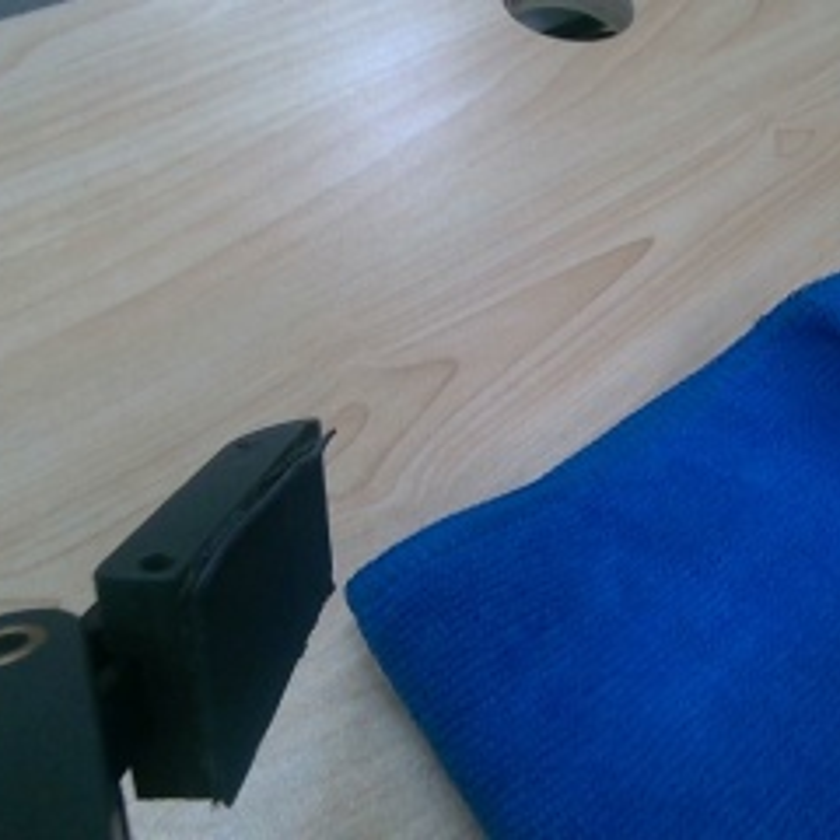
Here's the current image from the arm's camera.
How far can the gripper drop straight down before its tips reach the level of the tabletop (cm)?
5.8
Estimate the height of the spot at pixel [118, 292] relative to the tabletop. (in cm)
0.0
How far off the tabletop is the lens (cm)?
15.6
